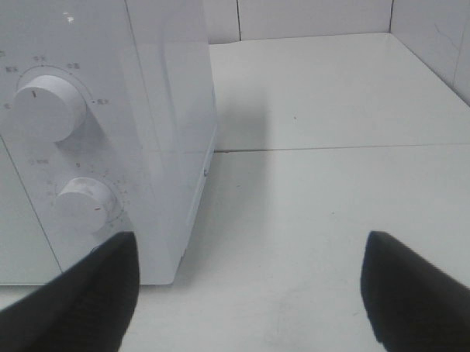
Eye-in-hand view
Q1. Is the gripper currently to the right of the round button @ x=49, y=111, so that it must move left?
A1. Yep.

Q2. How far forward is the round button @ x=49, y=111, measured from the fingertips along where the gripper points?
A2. That'd be 12.5cm.

